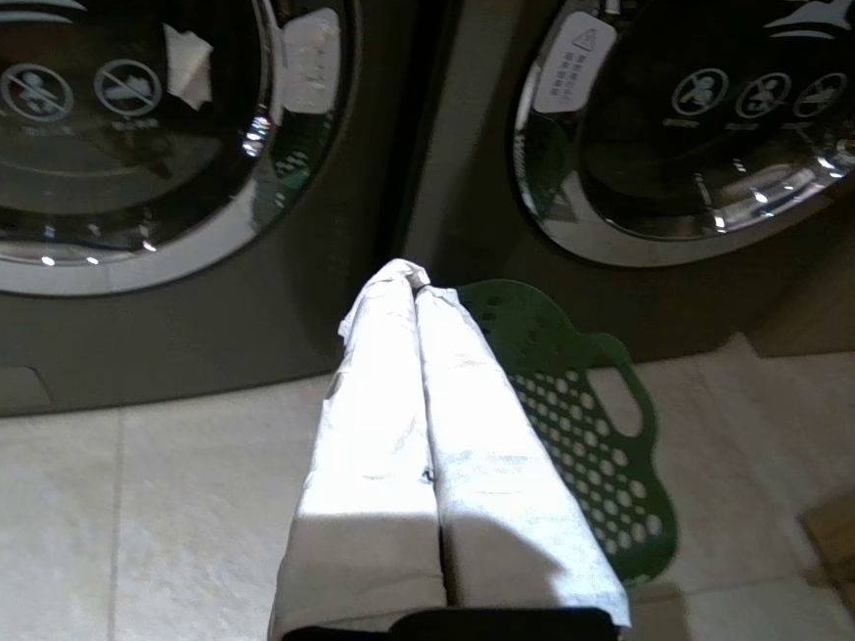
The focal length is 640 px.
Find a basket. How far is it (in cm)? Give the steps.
Pixel: (589, 433)
Opposite edges: (518, 280), (674, 554)
Span in the image = √((674 − 518)² + (554 − 280)²) = 315 px
Real span ≈ 35.4 cm
Distance from the camera = focal length × real span / span in the image = 640 × 35.4 / 315 = 71.9 cm
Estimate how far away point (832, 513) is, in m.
0.952
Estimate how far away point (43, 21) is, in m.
0.488
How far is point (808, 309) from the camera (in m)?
1.076
